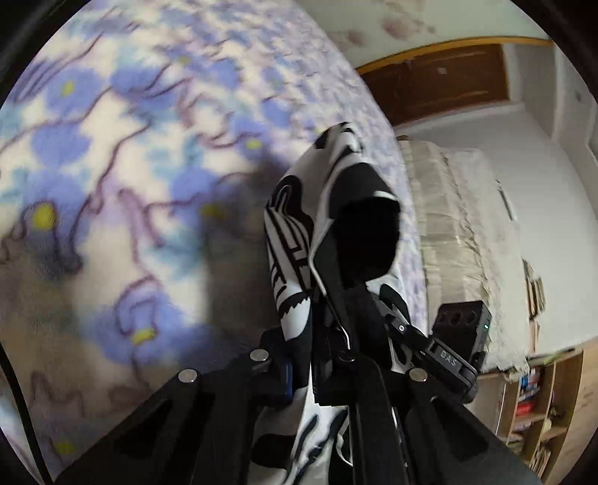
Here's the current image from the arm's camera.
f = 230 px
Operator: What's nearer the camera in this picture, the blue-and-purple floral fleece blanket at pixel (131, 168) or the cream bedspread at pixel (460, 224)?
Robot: The blue-and-purple floral fleece blanket is closest.
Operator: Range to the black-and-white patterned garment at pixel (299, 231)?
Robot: Roughly 4.3 inches.
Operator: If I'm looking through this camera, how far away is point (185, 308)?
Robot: Somewhere near 3.8 inches.
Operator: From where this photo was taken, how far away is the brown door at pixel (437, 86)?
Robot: Roughly 58.2 inches.
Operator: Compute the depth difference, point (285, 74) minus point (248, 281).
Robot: by 4.2 inches
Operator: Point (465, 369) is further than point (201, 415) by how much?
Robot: Point (465, 369) sits 3.8 inches further back.
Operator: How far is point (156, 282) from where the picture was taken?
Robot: That's 3.5 inches.
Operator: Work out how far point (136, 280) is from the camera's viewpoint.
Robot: It's about 3.2 inches away.
